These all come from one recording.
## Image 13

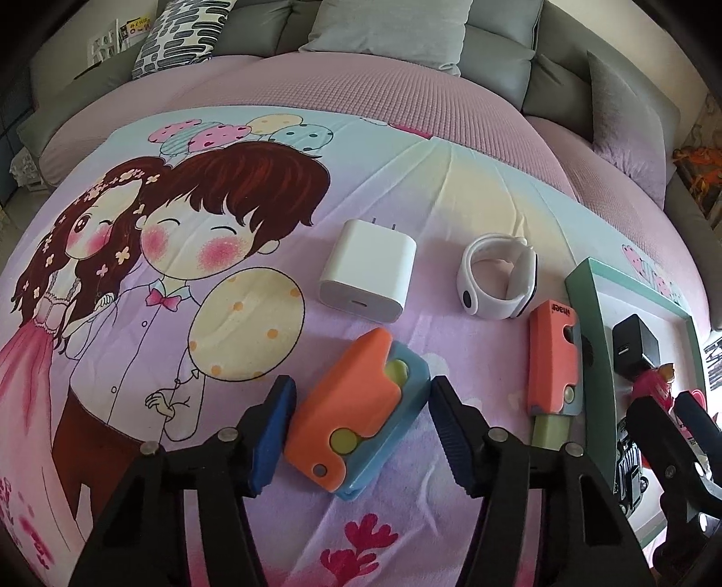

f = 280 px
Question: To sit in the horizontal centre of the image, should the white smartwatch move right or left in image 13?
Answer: Left.

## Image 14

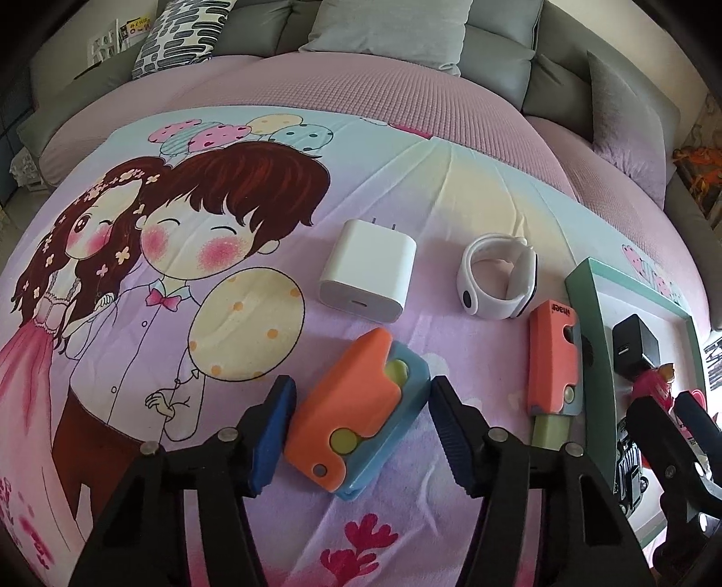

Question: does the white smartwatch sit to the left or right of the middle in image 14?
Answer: Right.

